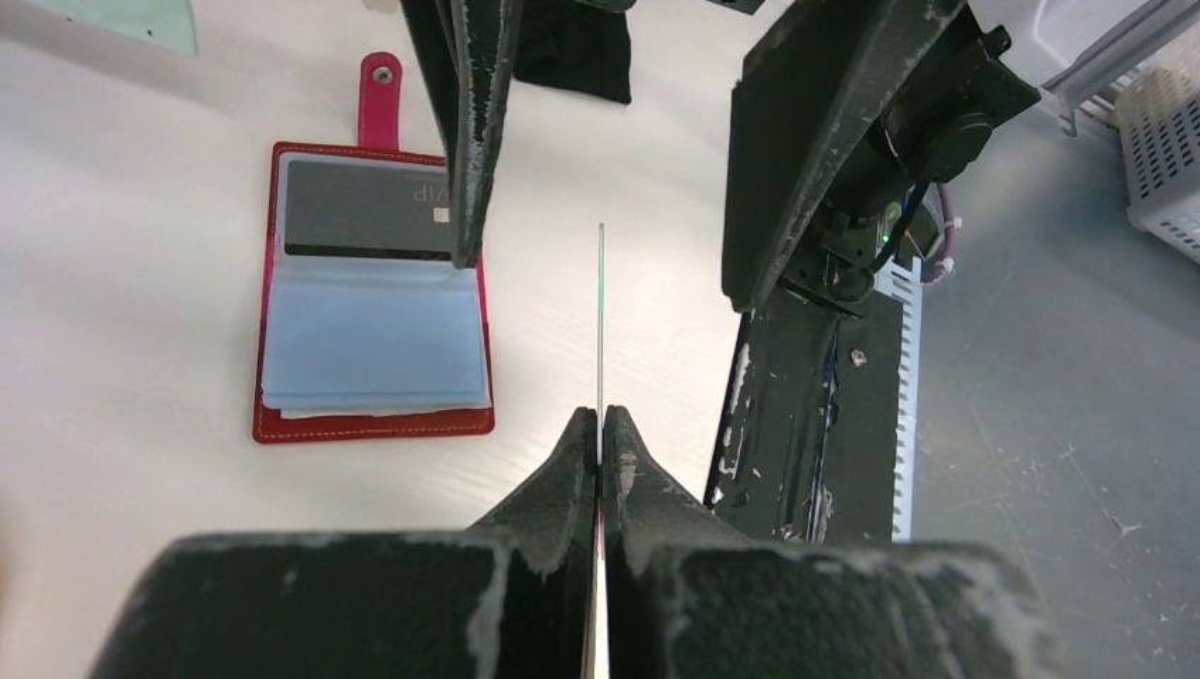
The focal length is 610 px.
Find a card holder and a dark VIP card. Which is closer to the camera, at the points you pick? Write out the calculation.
Card holder: at (360, 368), depth ≈ 27.8 cm
Dark VIP card: at (364, 208), depth ≈ 31.0 cm
Comparison: 27.8 < 31.0
Closer to the camera: card holder
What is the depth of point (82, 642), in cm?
21.7
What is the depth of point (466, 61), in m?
0.112
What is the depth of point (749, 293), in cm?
15.1
